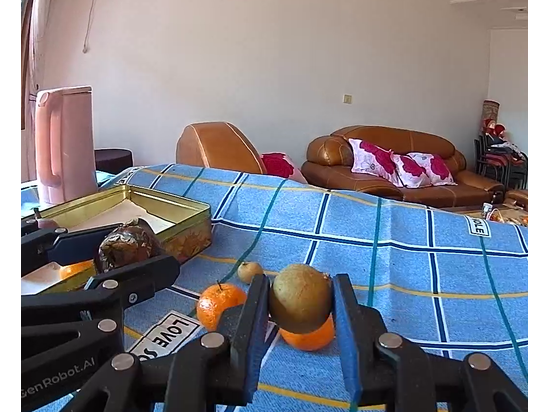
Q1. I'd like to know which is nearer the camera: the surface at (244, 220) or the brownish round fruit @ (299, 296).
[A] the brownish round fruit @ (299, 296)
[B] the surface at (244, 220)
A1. [A] the brownish round fruit @ (299, 296)

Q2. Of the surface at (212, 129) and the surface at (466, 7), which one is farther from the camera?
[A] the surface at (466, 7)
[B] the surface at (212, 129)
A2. [A] the surface at (466, 7)

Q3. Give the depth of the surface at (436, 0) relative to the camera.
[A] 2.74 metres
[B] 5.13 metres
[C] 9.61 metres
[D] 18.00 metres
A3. [A] 2.74 metres

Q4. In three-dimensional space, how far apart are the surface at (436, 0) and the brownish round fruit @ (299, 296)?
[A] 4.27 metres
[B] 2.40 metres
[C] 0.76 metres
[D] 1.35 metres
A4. [A] 4.27 metres

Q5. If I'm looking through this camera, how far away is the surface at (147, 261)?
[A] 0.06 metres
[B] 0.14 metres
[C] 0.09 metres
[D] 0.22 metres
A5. [B] 0.14 metres

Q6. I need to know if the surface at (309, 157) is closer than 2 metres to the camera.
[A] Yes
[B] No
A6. [B] No

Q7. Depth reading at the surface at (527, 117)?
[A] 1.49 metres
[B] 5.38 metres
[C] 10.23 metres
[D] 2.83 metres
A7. [D] 2.83 metres

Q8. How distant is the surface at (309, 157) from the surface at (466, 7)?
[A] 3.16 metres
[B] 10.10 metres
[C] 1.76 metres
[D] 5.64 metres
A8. [A] 3.16 metres

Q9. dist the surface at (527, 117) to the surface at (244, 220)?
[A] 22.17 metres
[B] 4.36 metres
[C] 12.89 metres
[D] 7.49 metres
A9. [B] 4.36 metres

